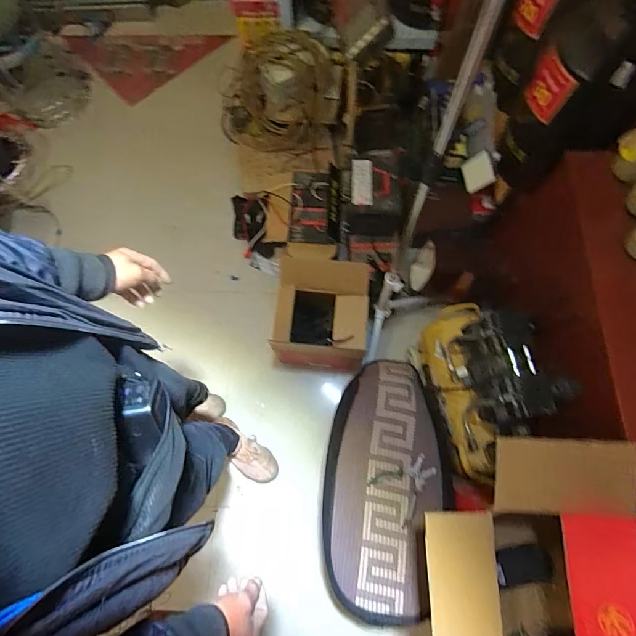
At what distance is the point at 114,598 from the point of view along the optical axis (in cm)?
31.2

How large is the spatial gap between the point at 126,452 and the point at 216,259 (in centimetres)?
123.2

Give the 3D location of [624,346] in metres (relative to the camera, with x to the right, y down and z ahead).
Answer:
(0.727, 0.068, 0.872)

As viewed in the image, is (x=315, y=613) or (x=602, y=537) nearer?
(x=602, y=537)

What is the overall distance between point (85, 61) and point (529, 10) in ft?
6.39

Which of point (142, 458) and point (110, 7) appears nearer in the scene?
point (142, 458)

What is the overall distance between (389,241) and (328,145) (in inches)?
20.90

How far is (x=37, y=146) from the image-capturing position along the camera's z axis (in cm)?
167.0

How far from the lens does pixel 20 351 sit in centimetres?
29.8

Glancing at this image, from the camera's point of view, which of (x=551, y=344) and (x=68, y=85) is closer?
(x=551, y=344)

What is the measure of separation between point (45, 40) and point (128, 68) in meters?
0.35

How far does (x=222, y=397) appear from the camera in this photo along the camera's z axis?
1.34 metres

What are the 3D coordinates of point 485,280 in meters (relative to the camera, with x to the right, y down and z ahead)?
(0.543, -0.121, 1.189)

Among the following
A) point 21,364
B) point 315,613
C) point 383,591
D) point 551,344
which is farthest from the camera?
point 315,613

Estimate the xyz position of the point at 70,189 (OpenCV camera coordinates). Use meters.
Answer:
(-1.114, -0.578, 1.655)

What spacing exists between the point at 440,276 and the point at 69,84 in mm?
1965

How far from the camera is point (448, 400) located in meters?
1.14

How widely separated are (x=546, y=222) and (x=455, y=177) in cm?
37.2

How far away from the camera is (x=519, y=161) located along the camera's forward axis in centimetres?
115.3

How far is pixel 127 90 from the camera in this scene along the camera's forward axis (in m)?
1.84

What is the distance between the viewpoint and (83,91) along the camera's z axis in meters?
1.80

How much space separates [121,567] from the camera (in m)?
0.32

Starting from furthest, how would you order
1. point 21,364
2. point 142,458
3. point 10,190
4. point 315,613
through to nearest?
point 10,190, point 315,613, point 142,458, point 21,364
